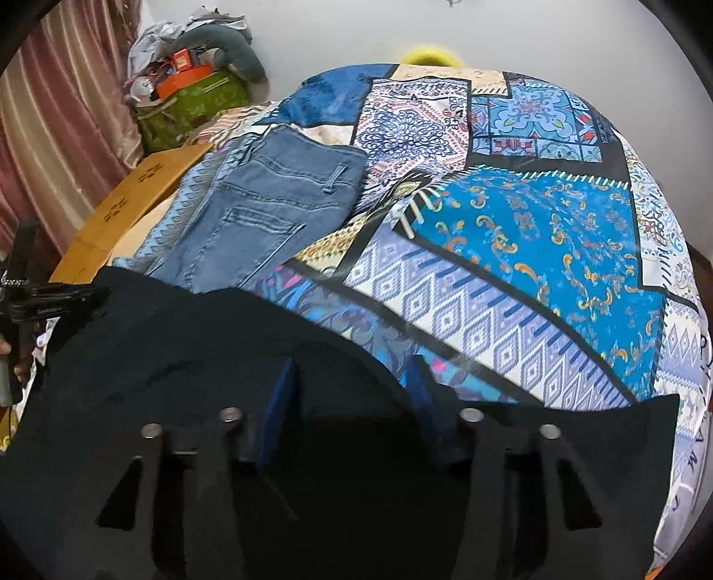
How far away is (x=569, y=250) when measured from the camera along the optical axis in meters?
0.139

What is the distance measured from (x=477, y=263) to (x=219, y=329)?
14.2 cm

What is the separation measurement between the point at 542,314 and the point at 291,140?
0.355 meters

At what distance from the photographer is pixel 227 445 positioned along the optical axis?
0.207 ft

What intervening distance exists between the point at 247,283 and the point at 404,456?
0.181 m

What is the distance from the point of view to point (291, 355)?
0.122 metres

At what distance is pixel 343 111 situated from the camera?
36.0cm

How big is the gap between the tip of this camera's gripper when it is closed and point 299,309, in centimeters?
3.9

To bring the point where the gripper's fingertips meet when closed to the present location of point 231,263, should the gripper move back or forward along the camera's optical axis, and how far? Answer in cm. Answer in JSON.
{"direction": "forward", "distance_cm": 13.0}

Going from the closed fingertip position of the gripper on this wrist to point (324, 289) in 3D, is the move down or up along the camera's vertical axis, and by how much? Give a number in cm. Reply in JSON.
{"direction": "up", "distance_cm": 3.9}

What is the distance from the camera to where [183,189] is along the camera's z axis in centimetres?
35.2

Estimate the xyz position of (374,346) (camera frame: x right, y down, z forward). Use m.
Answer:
(0.011, 0.022, 0.118)

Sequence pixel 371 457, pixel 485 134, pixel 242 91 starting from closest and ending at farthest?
pixel 371 457 → pixel 485 134 → pixel 242 91

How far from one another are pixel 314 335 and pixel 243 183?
272 millimetres

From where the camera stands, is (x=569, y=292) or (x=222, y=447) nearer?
(x=222, y=447)

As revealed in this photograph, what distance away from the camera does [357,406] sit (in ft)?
0.363

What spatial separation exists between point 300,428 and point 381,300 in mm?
69

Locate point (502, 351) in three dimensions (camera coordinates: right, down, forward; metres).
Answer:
(0.071, 0.026, 0.112)

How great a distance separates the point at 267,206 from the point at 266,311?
0.201 metres

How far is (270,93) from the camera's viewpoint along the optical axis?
3.858 ft

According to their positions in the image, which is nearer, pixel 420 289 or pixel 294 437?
pixel 294 437

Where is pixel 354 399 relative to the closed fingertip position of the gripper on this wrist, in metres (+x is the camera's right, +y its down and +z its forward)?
(0.001, 0.008, -0.017)

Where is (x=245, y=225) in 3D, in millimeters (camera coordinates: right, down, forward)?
(-118, -80, 292)

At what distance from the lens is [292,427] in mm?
108

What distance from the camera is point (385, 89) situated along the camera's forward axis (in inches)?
14.06

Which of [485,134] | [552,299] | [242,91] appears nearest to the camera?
[552,299]

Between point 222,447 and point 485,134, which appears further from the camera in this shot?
point 485,134
